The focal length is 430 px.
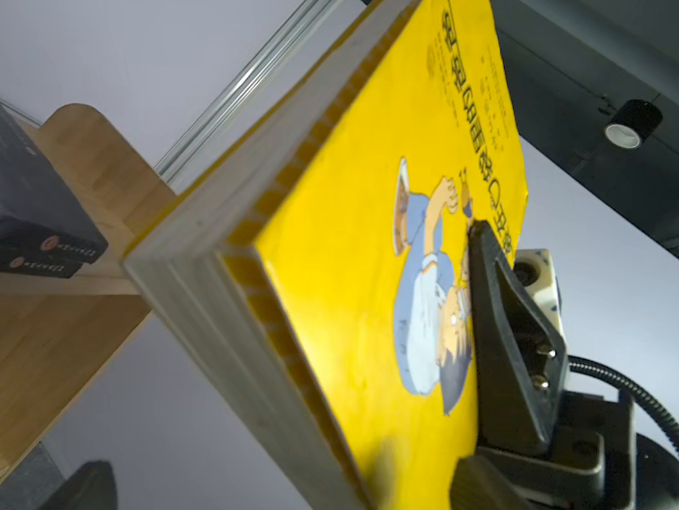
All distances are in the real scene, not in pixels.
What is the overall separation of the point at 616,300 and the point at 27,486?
0.94 meters

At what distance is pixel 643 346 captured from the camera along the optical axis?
737 mm

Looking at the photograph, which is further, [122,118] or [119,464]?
[119,464]

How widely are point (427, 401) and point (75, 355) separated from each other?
36.8cm

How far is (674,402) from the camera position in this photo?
0.72 metres

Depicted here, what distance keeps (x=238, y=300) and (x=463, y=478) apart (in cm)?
6.2

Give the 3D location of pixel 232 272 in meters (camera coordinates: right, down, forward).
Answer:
(-0.016, 0.002, 0.063)

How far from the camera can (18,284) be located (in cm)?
17.9

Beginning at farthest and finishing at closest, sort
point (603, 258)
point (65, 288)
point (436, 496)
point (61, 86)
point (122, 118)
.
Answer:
point (603, 258) → point (122, 118) → point (61, 86) → point (65, 288) → point (436, 496)

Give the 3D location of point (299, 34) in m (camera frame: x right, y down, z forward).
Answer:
(-0.081, -0.389, 0.802)

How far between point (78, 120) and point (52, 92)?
0.642 feet

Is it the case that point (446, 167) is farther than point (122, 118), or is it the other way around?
point (122, 118)

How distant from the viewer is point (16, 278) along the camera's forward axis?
173 mm

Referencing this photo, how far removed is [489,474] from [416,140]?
0.249ft

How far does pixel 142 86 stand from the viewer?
2.023ft

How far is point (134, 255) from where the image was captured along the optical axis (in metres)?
0.07

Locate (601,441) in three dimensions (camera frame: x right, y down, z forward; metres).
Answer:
(0.090, 0.061, 0.171)

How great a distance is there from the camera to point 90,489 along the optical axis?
7.9 cm

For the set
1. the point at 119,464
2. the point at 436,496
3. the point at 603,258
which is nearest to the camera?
the point at 436,496

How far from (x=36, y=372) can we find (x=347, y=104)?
420mm

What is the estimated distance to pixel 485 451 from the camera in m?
0.18

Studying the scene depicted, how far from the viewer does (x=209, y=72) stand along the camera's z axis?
71.6cm
